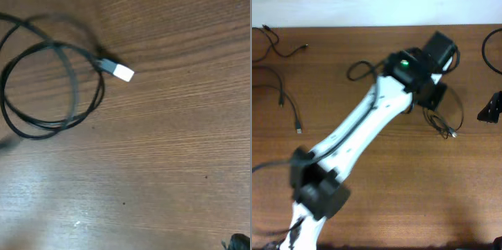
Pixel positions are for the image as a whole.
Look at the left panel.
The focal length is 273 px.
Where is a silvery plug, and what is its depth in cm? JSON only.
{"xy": [122, 72], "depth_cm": 27.1}
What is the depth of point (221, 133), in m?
0.251
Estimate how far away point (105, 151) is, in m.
0.313
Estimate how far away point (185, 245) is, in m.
0.311
